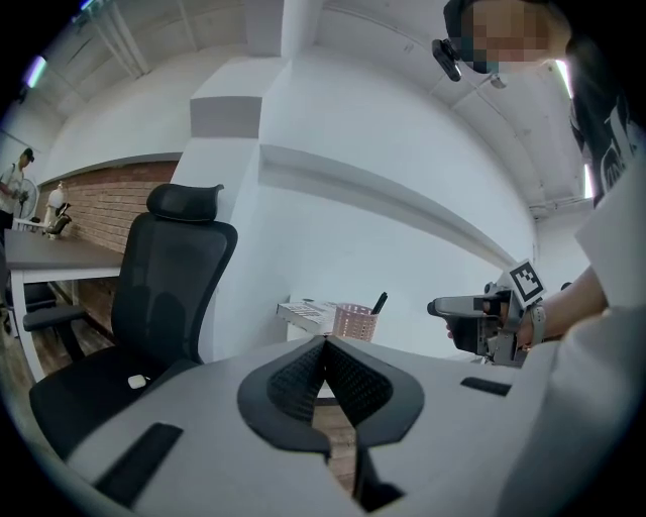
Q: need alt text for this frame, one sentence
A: Fisheye view from a gripper over a light-colored table, with a person on the right holding a device that has a square black-and-white marker.
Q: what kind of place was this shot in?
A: It's an indoor workspace with white walls, a section of brick wall and a wood-look floor.
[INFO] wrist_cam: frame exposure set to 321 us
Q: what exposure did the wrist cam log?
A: The log shows an exposure of 321 us.
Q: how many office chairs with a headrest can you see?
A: just one
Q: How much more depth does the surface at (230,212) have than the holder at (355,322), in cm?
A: 30.8cm
